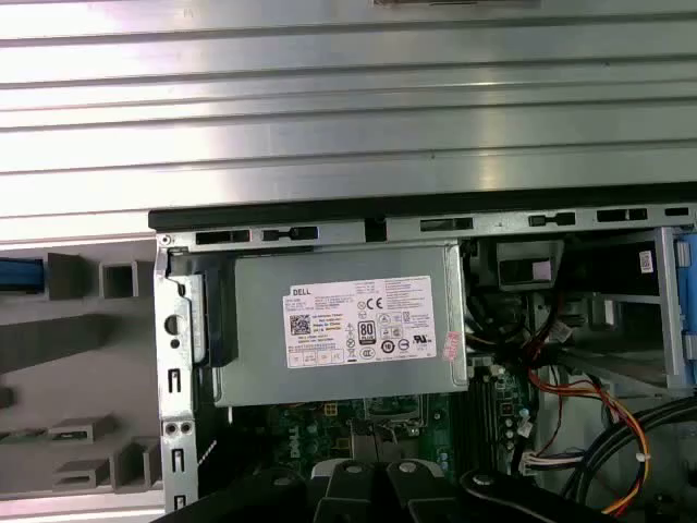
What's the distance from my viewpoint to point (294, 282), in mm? 222 mm
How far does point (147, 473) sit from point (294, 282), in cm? 22.5 cm
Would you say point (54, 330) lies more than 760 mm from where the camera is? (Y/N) N
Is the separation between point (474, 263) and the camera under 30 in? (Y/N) Y
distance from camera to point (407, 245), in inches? 8.8 in
